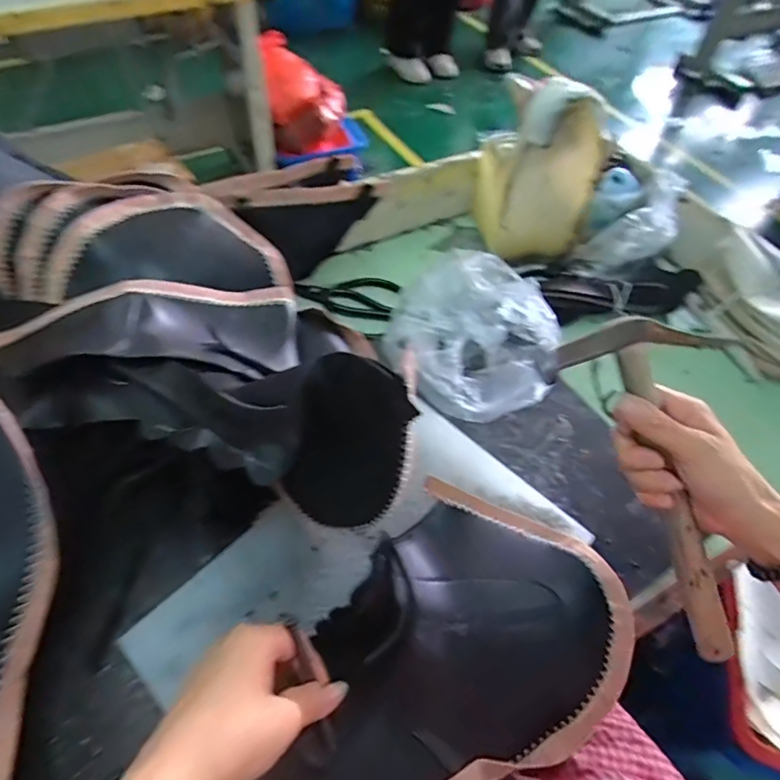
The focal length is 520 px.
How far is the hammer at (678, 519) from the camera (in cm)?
36.5
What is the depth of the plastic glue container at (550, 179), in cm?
63.2
